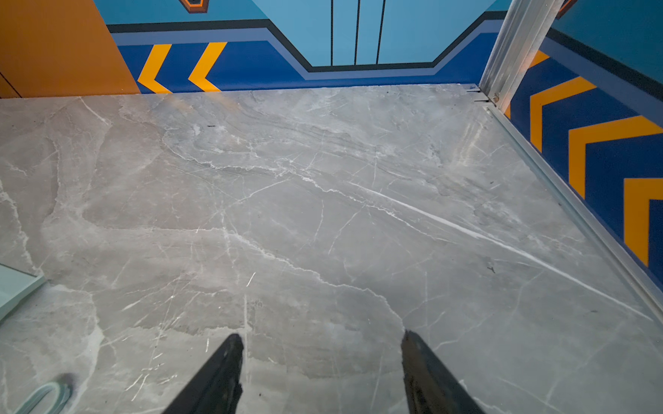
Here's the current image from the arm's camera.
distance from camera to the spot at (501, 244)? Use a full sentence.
In this image, the depth of the spot at (501, 244) is roughly 216 mm.

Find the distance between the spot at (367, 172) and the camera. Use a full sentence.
The picture puts the spot at (367, 172) at a depth of 266 mm.

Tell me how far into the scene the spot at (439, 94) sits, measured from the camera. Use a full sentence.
The camera sees the spot at (439, 94) at a depth of 376 mm.

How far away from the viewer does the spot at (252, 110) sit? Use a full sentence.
The distance from the camera to the spot at (252, 110) is 345 mm.

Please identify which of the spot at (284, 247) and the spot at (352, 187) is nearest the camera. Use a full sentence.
When the spot at (284, 247) and the spot at (352, 187) are compared by distance to the camera, the closer is the spot at (284, 247).

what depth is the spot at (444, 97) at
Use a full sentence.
The distance from the camera to the spot at (444, 97) is 369 mm.

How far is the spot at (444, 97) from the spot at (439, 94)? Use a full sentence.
The spot at (439, 94) lies at a distance from the spot at (444, 97) of about 10 mm.

